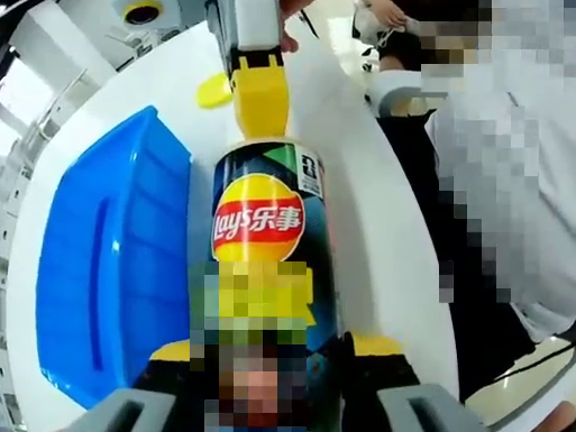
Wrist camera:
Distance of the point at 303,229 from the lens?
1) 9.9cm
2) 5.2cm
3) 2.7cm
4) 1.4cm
1)
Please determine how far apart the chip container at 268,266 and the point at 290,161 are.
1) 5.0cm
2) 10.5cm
1)
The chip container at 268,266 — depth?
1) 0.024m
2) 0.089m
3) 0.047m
2)
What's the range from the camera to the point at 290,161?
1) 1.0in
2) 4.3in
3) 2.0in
2)
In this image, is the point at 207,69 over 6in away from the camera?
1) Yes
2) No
1)
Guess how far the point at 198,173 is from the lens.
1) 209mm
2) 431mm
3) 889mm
1)
